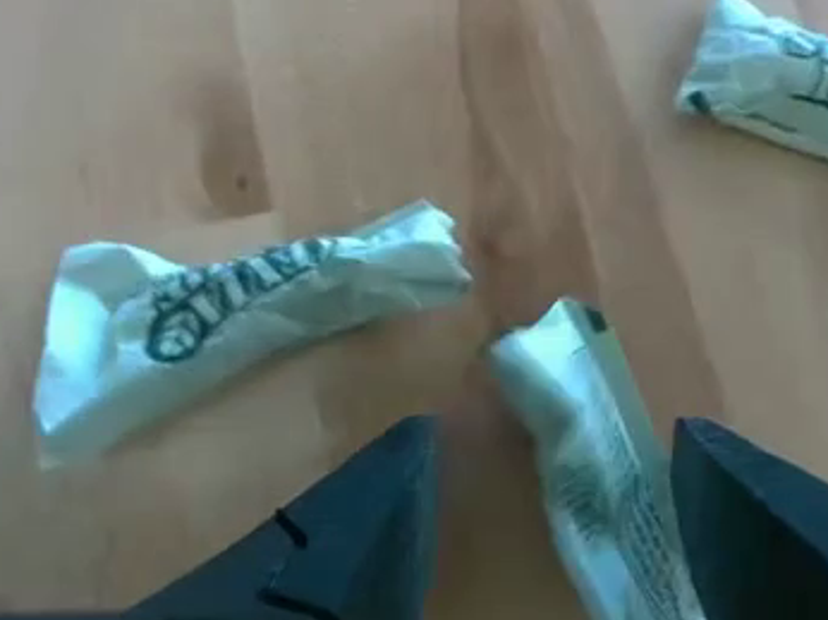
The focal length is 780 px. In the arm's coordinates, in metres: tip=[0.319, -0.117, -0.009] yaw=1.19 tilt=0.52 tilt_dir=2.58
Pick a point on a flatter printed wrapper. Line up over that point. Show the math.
Flatter printed wrapper: pixel (161, 326)
Spot straight below the gripper: (569, 461)
Offset right in the picture ≈ -0.053 m
Offset up in the picture ≈ 0.017 m
Picture right, in the arm's axes = (cos(yaw), sin(yaw)) = (cos(1.19), sin(1.19)) = (0.372, 0.928)
Picture up, in the arm's axes = (-sin(yaw), cos(yaw)) = (-0.928, 0.372)
Move = offset right * picture right + offset up * picture up = -0.053 * (0.372, 0.928) + 0.017 * (-0.928, 0.372) = (-0.035, -0.043) m
New position = tip + move = (0.319, -0.117) + (-0.035, -0.043) = (0.284, -0.160) m
Length of the move = sqrt((-0.035)^2 + (-0.043)^2) = 0.055 m
Lined up to begin with (within 0.02 m)? 0.055 >= 0.02, so no
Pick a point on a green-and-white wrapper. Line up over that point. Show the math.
Green-and-white wrapper: pixel (556, 362)
Spot straight below the gripper: (569, 461)
Offset right in the picture ≈ -0.003 m
Offset up in the picture ≈ 0.013 m
Picture right, in the arm's axes = (cos(yaw), sin(yaw)) = (cos(1.19), sin(1.19)) = (0.372, 0.928)
Picture up, in the arm's axes = (-sin(yaw), cos(yaw)) = (-0.928, 0.372)
Move = offset right * picture right + offset up * picture up = -0.003 * (0.372, 0.928) + 0.013 * (-0.928, 0.372) = (-0.013, 0.002) m
New position = tip + move = (0.319, -0.117) + (-0.013, 0.002) = (0.306, -0.115) m
Length of the move = sqrt((-0.013)^2 + 0.002^2) = 0.013 m
Lined up to begin with (within 0.02 m)? 0.013 < 0.02, so yes
